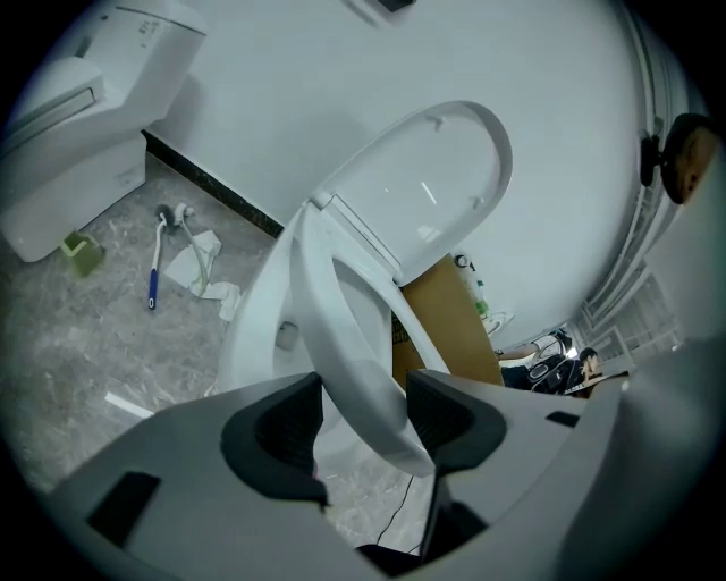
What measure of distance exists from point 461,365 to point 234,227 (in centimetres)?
99.8

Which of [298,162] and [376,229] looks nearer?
[376,229]

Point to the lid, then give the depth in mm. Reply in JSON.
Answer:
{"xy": [425, 183], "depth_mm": 400}

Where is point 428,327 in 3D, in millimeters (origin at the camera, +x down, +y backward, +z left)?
(107, -469, -190)

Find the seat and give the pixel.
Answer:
(342, 308)

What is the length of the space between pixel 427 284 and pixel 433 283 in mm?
23

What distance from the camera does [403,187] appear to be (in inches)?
15.98

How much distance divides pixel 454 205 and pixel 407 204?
148 mm

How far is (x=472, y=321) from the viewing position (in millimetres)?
398

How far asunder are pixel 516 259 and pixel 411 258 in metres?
0.97

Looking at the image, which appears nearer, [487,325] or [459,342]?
[459,342]

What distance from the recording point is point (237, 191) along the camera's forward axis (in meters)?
0.61

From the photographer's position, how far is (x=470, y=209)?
1.476ft

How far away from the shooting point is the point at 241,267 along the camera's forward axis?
622 mm

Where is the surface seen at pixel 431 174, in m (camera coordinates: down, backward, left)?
(-0.307, -0.385, -0.184)

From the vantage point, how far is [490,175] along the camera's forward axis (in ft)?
1.25

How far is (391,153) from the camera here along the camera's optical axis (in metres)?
0.35

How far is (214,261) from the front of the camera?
0.54 meters

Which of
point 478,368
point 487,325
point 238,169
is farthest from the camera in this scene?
point 487,325
